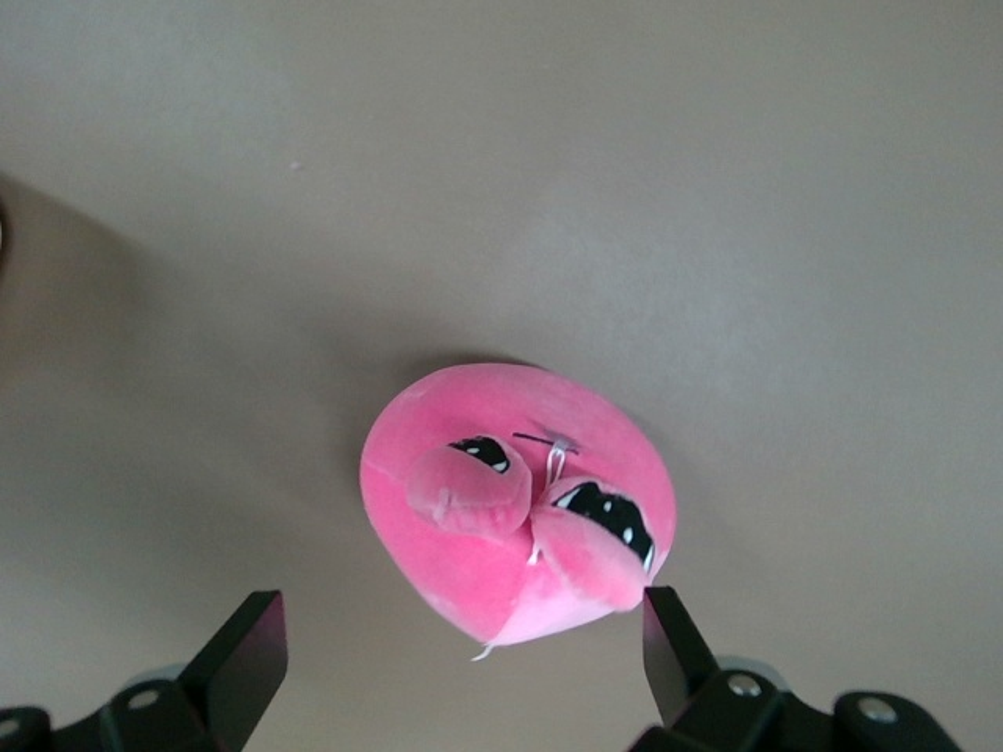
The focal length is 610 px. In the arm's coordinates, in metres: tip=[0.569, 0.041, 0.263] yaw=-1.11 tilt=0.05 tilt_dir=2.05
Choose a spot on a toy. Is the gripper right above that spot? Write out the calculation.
Toy: at (517, 500)
Spot straight below the gripper: (484, 516)
Offset right in the image ≈ 0.012 m
Offset up in the image ≈ 0.002 m
Image right, in the arm's axes = (cos(yaw), sin(yaw)) = (cos(-1.11), sin(-1.11)) = (0.445, -0.896)
Image up, in the arm's axes = (-sin(yaw), cos(yaw)) = (0.896, 0.445)
Move = offset right · image right + offset up · image up = 0.012 · (0.445, -0.896) + 0.002 · (0.896, 0.445) = (0.007, -0.010) m
Target = tip + move = (0.569, 0.041) + (0.007, -0.010) = (0.576, 0.031) m
Length of the move = √(0.007² + (-0.010)²) = 0.012 m
Lined up (within 0.02 m)? 0.012 < 0.02, so yes
